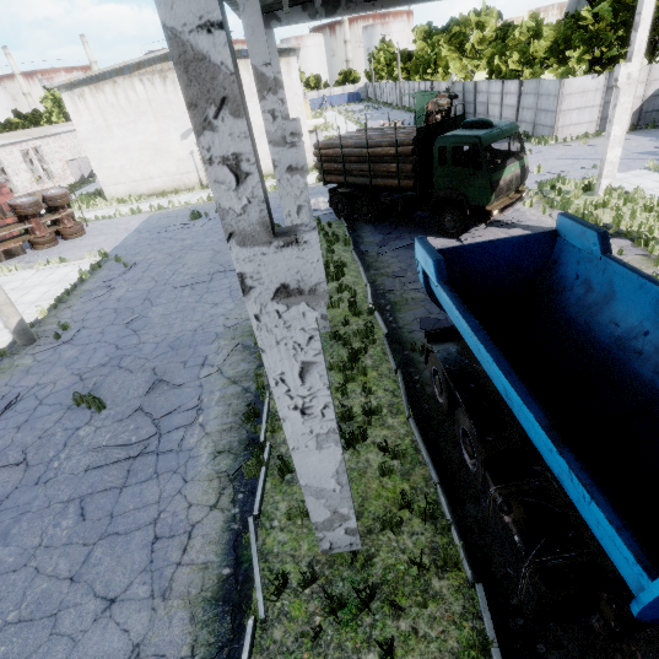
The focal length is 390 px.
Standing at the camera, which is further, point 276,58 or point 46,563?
point 276,58

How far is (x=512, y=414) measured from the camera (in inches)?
225

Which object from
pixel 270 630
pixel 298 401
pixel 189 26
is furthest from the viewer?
pixel 270 630

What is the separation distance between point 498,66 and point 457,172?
27625mm

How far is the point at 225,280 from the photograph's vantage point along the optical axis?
15.0m

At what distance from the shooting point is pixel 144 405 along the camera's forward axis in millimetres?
9336

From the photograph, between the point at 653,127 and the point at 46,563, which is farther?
the point at 653,127

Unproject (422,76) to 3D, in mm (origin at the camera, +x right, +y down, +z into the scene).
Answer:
(13116, -35499, 53938)

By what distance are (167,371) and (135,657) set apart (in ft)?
21.0

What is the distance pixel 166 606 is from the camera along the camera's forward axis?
5.60 meters

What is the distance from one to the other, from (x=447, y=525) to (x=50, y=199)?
1008 inches

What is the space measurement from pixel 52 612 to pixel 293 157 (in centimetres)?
888

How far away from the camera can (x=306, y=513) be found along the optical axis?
639cm

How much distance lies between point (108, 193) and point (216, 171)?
33456 mm

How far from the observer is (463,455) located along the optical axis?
666cm

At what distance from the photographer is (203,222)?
72.8 ft

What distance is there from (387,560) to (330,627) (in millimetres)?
1119

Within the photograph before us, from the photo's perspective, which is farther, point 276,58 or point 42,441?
point 276,58

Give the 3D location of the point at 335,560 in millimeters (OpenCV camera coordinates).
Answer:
(96, 3368, 5830)

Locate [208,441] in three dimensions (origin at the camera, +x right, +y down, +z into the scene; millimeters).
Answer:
(-2493, 2288, 8200)

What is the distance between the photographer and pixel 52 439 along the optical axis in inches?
353

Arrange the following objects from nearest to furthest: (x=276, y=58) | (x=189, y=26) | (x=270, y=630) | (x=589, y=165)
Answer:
(x=189, y=26), (x=270, y=630), (x=276, y=58), (x=589, y=165)

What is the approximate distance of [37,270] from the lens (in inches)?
764
